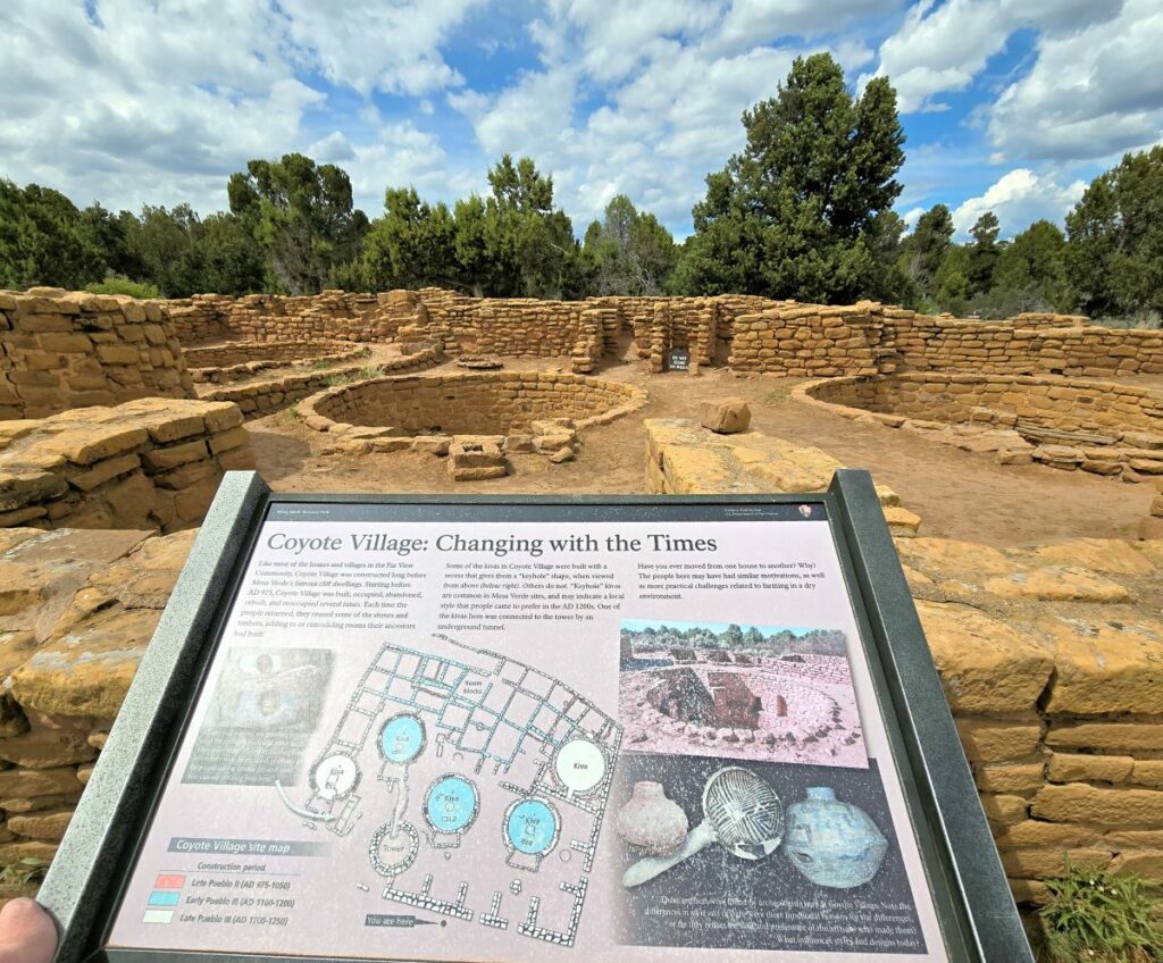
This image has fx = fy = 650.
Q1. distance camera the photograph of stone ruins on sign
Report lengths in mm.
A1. 950 millimeters.

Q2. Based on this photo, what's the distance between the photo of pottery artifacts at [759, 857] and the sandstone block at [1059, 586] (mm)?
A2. 941 millimeters.

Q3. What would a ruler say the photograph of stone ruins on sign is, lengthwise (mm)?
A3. 347 millimeters.

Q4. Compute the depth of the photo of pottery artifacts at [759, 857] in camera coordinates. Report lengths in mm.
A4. 852 millimeters.

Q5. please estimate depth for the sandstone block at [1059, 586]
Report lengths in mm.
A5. 1348 millimeters.

